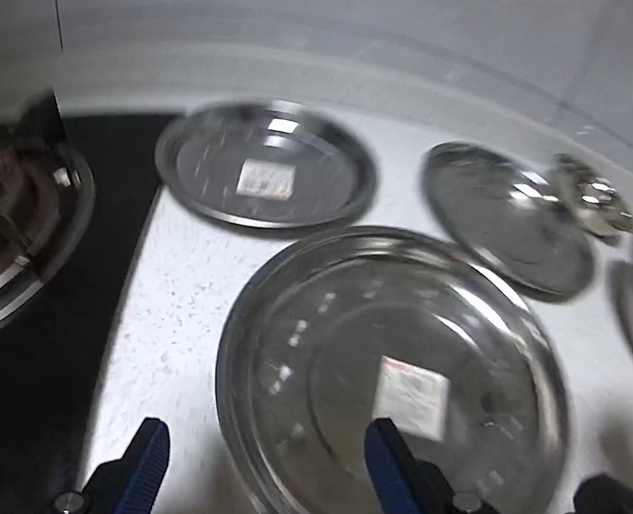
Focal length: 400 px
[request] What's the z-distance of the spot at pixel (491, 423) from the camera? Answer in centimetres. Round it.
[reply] About 19 centimetres
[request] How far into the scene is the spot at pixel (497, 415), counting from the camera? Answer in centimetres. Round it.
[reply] About 19 centimetres
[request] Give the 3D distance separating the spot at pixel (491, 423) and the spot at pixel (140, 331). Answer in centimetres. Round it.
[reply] About 19 centimetres
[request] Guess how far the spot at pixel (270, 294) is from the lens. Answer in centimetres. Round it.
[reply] About 20 centimetres
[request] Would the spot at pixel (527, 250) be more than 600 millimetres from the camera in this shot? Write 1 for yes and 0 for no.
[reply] 0
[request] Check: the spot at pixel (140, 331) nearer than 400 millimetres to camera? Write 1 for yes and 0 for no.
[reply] 1
